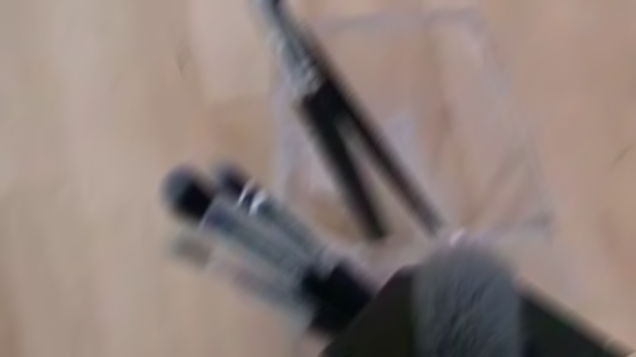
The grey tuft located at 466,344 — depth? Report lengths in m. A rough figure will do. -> About 0.07 m
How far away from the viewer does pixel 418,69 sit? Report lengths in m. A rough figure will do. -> About 0.23 m
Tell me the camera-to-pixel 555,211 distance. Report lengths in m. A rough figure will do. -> About 0.22 m
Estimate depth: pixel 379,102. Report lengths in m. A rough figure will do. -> About 0.23 m
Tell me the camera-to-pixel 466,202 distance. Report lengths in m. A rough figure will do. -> About 0.22 m
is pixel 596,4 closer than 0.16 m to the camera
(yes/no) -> No
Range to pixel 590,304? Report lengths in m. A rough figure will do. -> About 0.22 m
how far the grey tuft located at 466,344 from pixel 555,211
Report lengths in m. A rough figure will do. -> About 0.17 m
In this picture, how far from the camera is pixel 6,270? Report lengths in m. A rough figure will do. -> About 0.20 m
